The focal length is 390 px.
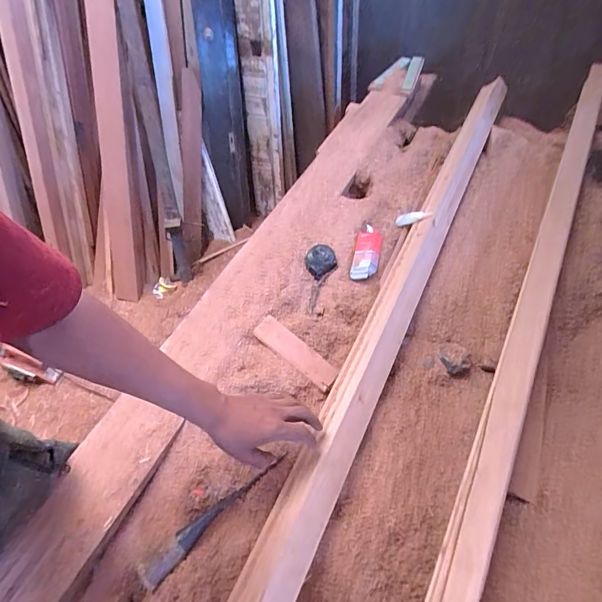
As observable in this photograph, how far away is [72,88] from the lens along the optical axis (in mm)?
1598

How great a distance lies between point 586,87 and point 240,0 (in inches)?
52.43

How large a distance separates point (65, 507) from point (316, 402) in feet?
1.335

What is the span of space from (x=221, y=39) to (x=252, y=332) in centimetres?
151.6

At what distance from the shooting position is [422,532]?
587 mm

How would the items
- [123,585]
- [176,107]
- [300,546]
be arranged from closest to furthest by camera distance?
[300,546]
[123,585]
[176,107]

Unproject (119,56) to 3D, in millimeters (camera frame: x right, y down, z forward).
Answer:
(-695, -937, 1509)

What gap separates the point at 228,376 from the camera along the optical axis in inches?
27.94

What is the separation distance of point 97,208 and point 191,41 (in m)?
0.812

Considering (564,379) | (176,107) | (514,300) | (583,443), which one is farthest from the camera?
(176,107)

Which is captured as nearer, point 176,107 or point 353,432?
point 353,432

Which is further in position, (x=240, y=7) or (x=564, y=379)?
(x=240, y=7)

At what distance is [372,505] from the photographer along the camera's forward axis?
1.917ft

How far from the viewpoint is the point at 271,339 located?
0.756 m

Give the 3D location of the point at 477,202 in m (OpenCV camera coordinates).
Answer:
(0.461, -0.256, 1.027)

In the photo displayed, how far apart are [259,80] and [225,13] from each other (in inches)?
10.55

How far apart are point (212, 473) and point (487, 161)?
3.631 feet

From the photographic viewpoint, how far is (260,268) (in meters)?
0.863

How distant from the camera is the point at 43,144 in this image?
1.676 meters

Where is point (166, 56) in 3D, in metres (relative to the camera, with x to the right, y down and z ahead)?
(-0.569, -1.037, 1.670)

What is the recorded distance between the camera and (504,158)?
1171 millimetres

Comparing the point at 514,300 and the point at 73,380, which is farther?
the point at 73,380

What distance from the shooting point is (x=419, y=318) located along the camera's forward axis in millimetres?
799
